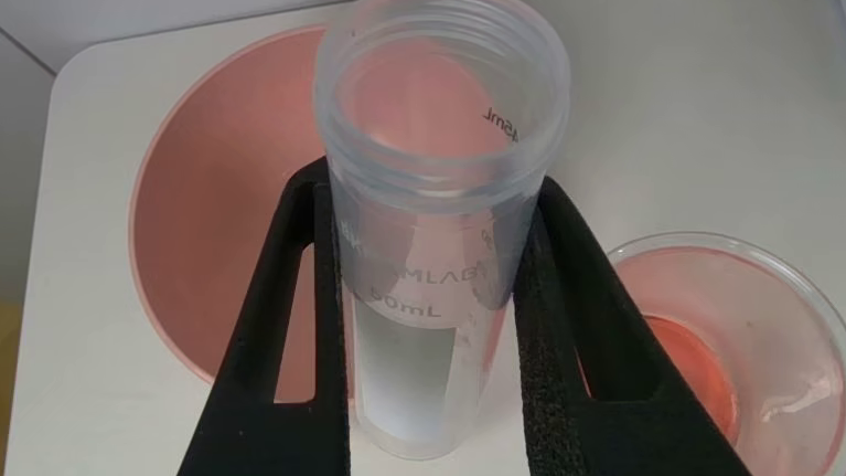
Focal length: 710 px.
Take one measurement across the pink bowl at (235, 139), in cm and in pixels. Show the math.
True size ≈ 12.8 cm
Opposite edges: (152, 322), (295, 29)
Size in pixels = √((295 − 152)² + (322 − 29)²) = 326 px
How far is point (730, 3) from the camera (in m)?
0.333
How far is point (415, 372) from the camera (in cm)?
12.9
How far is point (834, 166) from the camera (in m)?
0.300
